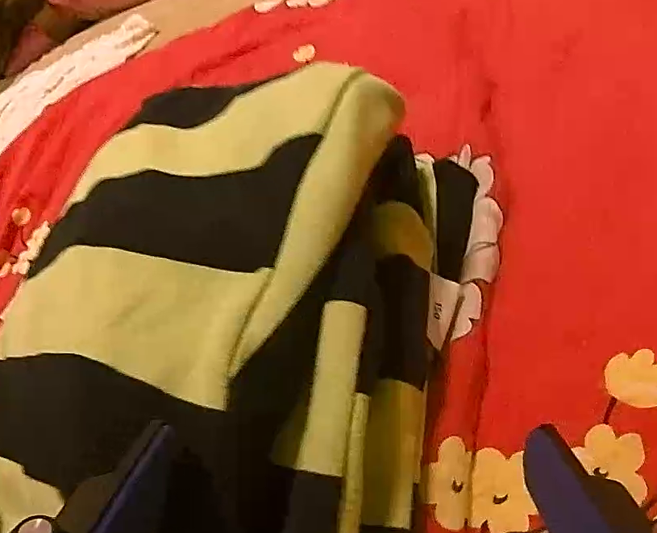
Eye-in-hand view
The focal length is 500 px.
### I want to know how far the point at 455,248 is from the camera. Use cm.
17.7 cm or so.

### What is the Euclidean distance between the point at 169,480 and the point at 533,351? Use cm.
About 11.7 cm, straight-line.

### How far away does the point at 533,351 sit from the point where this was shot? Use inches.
Looks like 5.9 in.

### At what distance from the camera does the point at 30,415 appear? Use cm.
Approximately 13.5 cm.

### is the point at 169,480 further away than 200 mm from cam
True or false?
False.

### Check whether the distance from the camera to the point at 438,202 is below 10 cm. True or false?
False.

